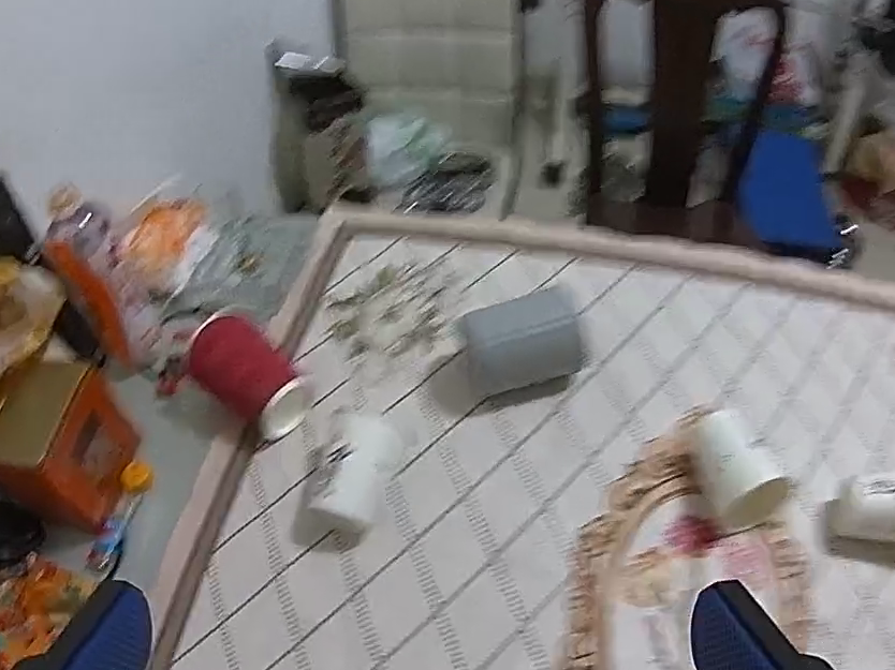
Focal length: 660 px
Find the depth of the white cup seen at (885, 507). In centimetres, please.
Around 45.6 cm.
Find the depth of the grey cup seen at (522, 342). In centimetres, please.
Around 57.7 cm.
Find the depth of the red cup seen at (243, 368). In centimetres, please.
Around 58.9 cm.
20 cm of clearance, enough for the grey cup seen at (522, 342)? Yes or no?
Yes.
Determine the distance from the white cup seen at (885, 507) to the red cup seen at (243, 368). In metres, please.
Around 0.590 m.
